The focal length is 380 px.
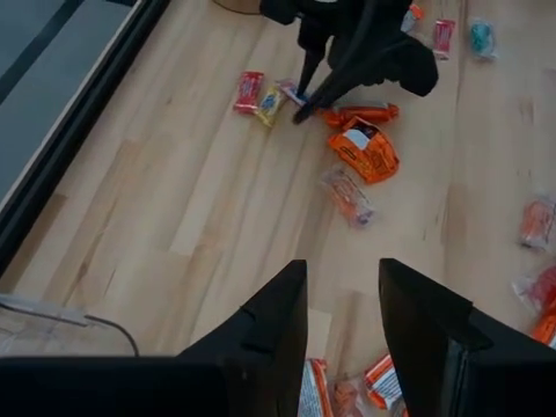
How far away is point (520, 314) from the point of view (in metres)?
0.326

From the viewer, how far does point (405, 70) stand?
0.344m

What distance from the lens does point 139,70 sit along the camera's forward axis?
0.453 metres

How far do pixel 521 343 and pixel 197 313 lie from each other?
0.303 meters

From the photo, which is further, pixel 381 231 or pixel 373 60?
pixel 381 231

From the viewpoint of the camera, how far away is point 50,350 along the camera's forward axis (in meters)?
0.319

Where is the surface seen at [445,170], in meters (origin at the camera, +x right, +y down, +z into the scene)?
(0.180, -0.041, 0.391)

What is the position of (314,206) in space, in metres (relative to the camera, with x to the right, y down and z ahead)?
(0.037, -0.002, 0.374)

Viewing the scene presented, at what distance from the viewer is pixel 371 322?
12.80 inches

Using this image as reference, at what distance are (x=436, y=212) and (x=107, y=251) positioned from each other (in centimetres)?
32.0

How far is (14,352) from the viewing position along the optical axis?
0.319 meters

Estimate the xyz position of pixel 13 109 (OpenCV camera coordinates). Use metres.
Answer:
(-1.013, -0.380, 1.503)

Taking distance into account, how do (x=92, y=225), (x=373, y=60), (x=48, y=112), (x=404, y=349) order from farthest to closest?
1. (x=48, y=112)
2. (x=92, y=225)
3. (x=373, y=60)
4. (x=404, y=349)

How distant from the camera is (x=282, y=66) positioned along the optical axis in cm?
45.6

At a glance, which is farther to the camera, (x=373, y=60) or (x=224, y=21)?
(x=224, y=21)

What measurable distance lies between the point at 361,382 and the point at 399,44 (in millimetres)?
280

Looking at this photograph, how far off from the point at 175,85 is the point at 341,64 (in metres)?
0.222

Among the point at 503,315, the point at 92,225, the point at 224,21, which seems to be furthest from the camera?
the point at 224,21

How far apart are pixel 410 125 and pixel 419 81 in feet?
0.229

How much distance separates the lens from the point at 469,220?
366 millimetres

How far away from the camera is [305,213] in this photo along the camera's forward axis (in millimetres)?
371

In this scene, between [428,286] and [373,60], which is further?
[373,60]

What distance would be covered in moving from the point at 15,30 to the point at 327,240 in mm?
1937
